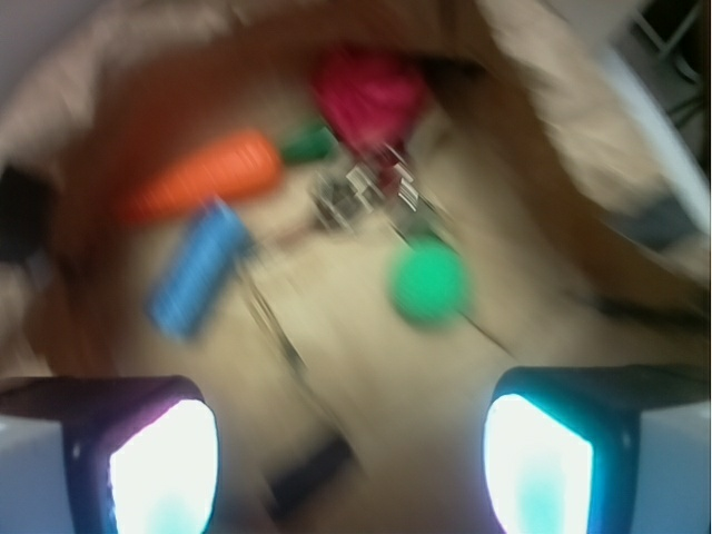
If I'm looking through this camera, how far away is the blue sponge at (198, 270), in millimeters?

204 millimeters

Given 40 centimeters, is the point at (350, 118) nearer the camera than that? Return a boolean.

true

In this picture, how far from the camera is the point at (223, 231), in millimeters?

206 millimeters

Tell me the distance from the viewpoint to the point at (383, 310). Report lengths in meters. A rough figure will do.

0.21 meters

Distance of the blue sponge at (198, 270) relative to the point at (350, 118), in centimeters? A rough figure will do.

12 centimeters

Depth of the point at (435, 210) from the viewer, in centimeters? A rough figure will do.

21 centimeters

